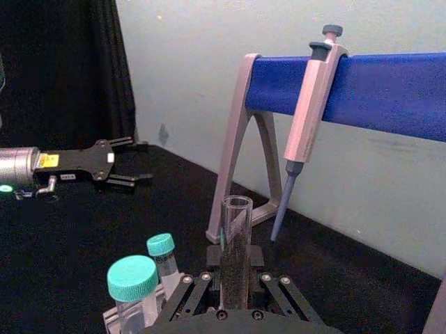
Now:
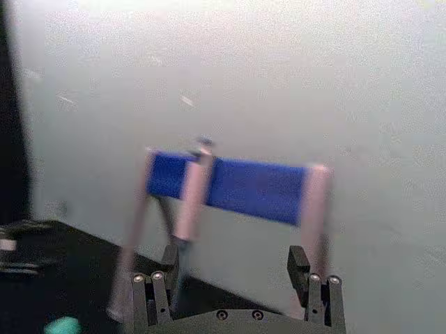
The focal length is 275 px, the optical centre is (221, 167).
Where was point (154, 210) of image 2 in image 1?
[250, 134]
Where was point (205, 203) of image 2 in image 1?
[322, 116]
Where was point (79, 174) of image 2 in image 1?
[174, 98]
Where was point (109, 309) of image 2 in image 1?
[206, 230]
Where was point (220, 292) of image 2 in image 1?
[325, 228]
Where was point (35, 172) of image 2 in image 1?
[136, 99]
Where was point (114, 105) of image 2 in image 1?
[206, 13]
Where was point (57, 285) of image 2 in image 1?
[158, 202]
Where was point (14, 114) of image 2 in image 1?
[113, 41]
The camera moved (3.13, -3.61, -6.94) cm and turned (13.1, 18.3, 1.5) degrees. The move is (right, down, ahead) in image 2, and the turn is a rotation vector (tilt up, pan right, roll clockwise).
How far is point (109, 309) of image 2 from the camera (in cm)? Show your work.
Match in image 1: (206, 230)
Lens distortion: small
With the camera's turn undone = (206, 230) rotated by (-13.1, -18.3, -1.5) degrees = (110, 311)
Disparity in y = 311 - 309 = 2 px, too small to triangulate
Depth ~ 46.4 cm
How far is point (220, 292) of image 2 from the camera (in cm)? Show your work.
Match in image 1: (325, 228)
Lens distortion: small
With the camera's turn undone = (325, 228) rotated by (-13.1, -18.3, -1.5) degrees = (239, 291)
Disparity in x = 239 - 220 = 19 px
Pixels from centre = 239 - 221 = 18 px
Depth = (focal length * move right - pixels from centre * move ahead) / disparity = (275 * 3.13 - 18 * (-6.94)) / 19 = (860.75 - (-124.92)) / 19 = 985.67 / 19 = 51.9 cm
